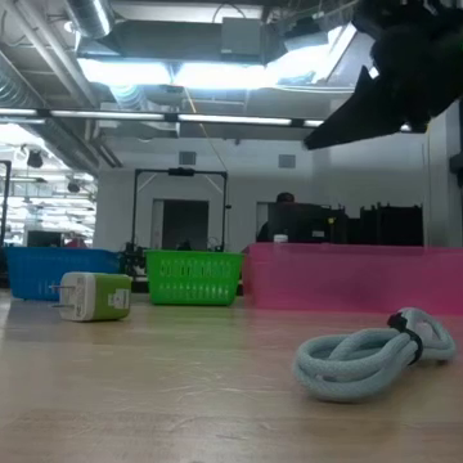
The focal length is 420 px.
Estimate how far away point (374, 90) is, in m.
0.326
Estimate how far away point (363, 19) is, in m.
0.349
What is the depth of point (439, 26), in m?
0.315
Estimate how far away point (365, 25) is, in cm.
35.7
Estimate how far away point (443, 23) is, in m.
0.315
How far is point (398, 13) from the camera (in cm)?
30.7
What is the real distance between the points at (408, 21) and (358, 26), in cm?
6.2
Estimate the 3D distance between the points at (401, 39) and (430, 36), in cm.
8.2
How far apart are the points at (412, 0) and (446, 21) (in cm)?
3.5
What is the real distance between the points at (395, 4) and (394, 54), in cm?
6.8
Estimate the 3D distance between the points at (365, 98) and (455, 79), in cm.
6.5
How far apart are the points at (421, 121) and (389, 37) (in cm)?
5.7
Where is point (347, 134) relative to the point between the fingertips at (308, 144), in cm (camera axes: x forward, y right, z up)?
-2.4, 2.9, 0.4
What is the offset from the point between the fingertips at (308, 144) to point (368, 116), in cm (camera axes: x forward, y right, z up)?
-3.1, 4.4, 1.7
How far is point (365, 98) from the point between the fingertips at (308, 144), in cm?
6.2
